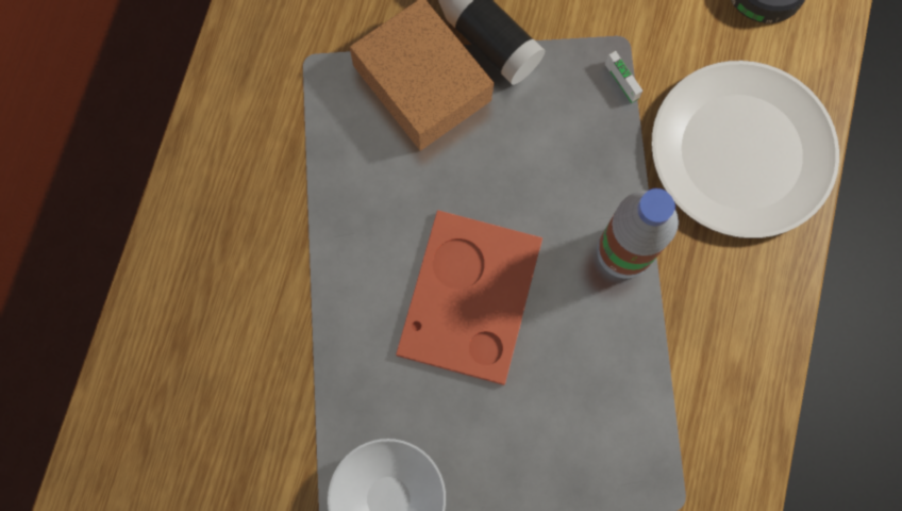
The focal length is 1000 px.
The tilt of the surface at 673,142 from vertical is 70°.
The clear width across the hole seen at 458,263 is 5.2 cm.
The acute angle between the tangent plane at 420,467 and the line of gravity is 47°.
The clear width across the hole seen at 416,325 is 1.0 cm.
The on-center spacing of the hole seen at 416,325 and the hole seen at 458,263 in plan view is 7.5 cm.
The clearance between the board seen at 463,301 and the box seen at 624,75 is 17.8 cm.
